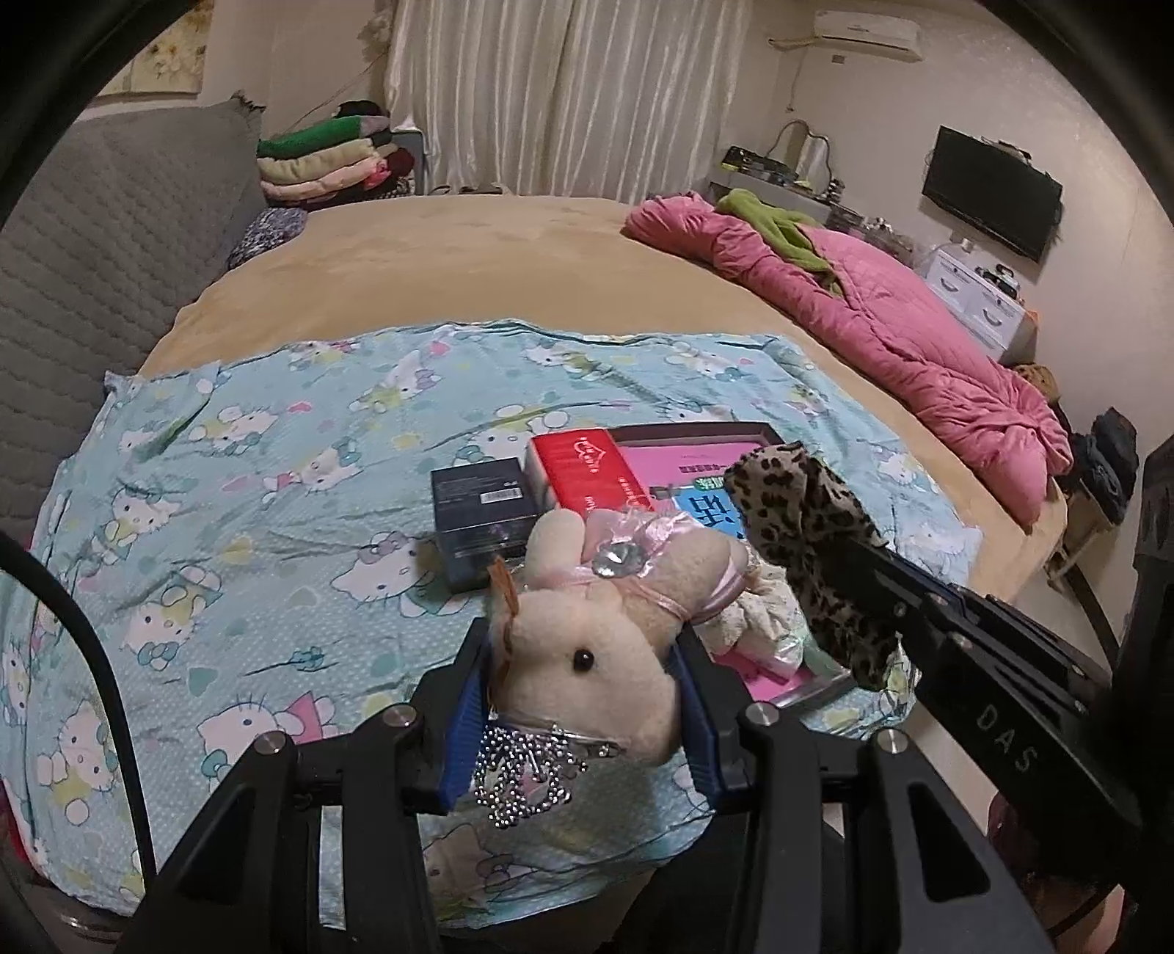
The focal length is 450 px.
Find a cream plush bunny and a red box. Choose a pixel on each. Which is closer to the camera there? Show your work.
Cream plush bunny: at (585, 637), depth ~ 9.3 cm
Red box: at (577, 472), depth ~ 32.9 cm
Compare the depths: 9.3 < 32.9
Answer: cream plush bunny
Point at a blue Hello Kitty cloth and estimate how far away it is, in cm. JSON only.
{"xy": [238, 521], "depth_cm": 33.8}
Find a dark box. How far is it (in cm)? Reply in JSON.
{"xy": [483, 505], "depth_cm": 32.7}
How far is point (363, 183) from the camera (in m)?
1.269
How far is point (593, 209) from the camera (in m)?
1.377
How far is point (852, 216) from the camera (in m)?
1.923
